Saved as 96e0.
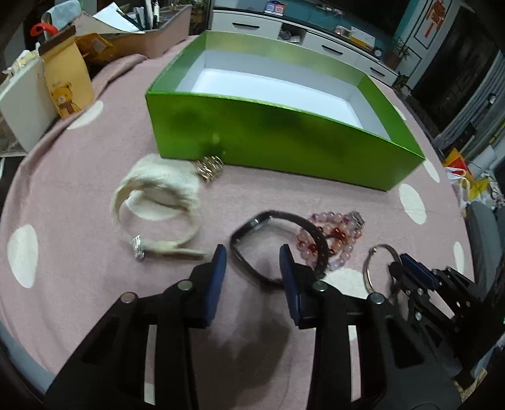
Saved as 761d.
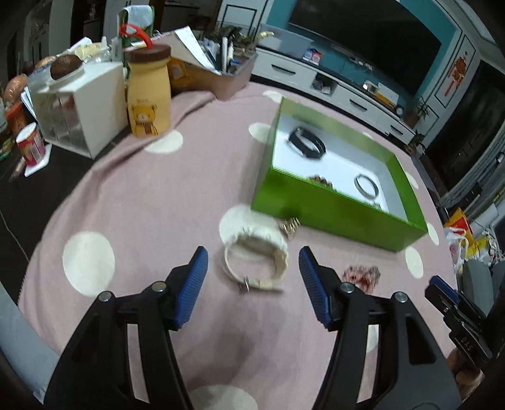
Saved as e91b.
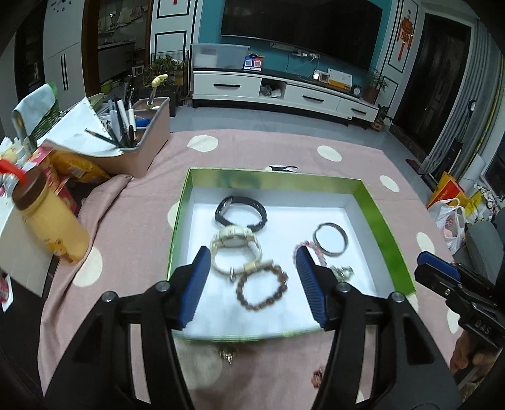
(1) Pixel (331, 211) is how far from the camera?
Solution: roughly 32.8 cm
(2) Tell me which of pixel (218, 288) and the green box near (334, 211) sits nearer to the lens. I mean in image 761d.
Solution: pixel (218, 288)
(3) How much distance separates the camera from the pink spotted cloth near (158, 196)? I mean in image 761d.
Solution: roughly 21.1 cm
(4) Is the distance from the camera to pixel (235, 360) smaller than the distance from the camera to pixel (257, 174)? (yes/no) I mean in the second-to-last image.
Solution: yes
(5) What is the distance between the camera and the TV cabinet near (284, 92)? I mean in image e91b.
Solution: roughly 158.8 cm
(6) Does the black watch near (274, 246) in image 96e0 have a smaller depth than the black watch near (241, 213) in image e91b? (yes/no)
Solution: yes
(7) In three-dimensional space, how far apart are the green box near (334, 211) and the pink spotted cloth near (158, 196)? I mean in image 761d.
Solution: roughly 20.8 cm
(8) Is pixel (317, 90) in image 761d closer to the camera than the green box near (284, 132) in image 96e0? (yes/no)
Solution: no
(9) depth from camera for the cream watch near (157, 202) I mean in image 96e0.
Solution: roughly 14.8 cm
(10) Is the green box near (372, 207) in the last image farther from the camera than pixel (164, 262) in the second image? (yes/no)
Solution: yes
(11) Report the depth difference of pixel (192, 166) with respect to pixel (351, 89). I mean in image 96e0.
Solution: roughly -10.6 cm
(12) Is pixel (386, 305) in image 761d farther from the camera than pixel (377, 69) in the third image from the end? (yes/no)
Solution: no
